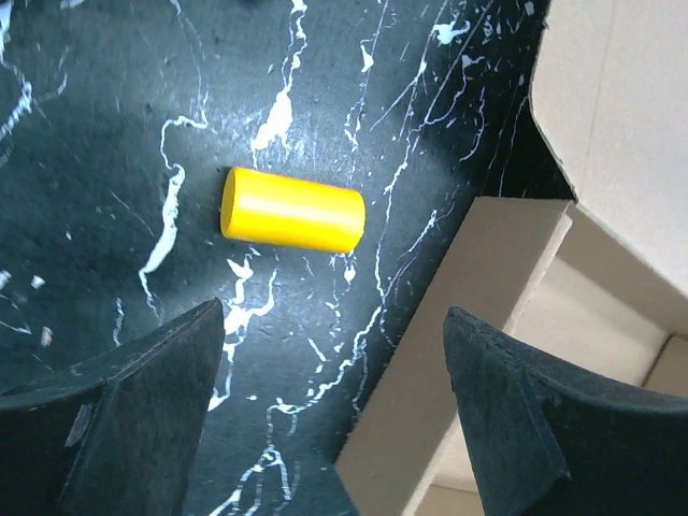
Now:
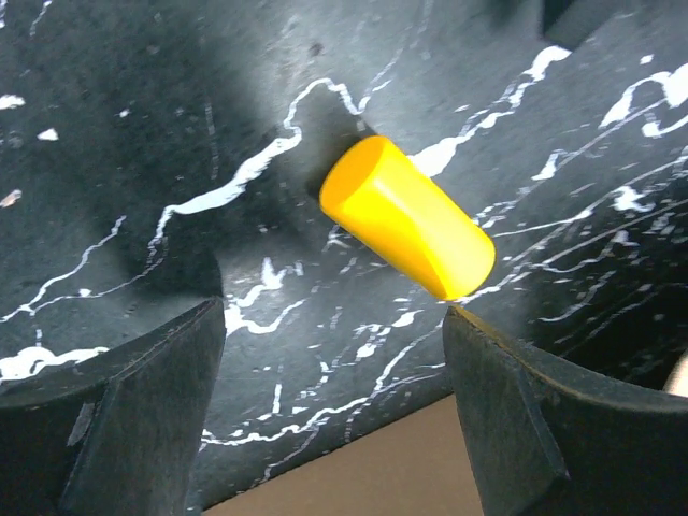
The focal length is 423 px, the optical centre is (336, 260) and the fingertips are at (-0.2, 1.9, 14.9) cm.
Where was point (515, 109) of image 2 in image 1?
[306, 40]
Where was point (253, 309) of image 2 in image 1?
[247, 299]
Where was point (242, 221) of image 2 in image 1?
[193, 247]
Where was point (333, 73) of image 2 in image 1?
[169, 114]
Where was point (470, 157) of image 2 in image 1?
[304, 94]
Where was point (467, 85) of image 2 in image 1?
[260, 53]
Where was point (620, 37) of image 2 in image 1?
out of view
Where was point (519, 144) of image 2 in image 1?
[331, 59]
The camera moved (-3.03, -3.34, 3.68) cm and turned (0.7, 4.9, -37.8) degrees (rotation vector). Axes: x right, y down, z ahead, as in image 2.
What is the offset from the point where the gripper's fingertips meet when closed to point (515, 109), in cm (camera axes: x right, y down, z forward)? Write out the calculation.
Match in image 1: (306, 40)
Lens distortion: small
Corrected for the turn = (306, 40) rotated by (-0.7, -4.9, 37.8) degrees = (411, 63)
Parallax in x = 411 - 515 = -104 px
Pixels from centre = 411 - 336 = 75 px
Depth = (focal length × move right - pixels from centre × move ahead) / parallax = (423 × (-3.03) - 75 × 3.68) / (-104) = (-1281.69 - 276) / (-104) = -1557.69 / (-104) = 15.0 cm
Right of the camera = (x - centre x) × depth / focal length = (515 - 336) × 15.0 / 423 = 6.3 cm
Down from the camera = (y - centre y) × depth / focal length = (109 - 260) × 15.0 / 423 = -5.4 cm
Offset = (right, down, depth) - fingertips = (6.3, -5.4, 15.0) - (-0.2, 1.9, 14.9) = (6.5, -7.3, 0.1) cm
Between the fingers? no
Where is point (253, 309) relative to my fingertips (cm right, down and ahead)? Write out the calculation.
Match in image 1: (247, 299)
Lens distortion: small
Corrected for the turn = (247, 299) rotated by (-0.7, -4.9, 37.8) degrees = (204, 229)
Parallax in y = 229 - 309 = -80 px
Pixels from centre = 229 - 260 = -31 px
Depth = (focal length × move down - pixels from centre × move ahead) / parallax = (423 × (-3.34) - (-31) × 3.68) / (-80) = (-1412.82 - (-114.08)) / (-80) = -1298.74 / (-80) = 16.2 cm
Right of the camera = (x - centre x) × depth / focal length = (253 - 336) × 16.2 / 423 = -3.2 cm
Down from the camera = (y - centre y) × depth / focal length = (309 - 260) × 16.2 / 423 = 1.9 cm
Offset = (right, down, depth) - fingertips = (-3.2, 1.9, 16.2) - (-0.2, 1.9, 14.9) = (-3.0, 0.0, 1.3) cm
Between the fingers? maybe
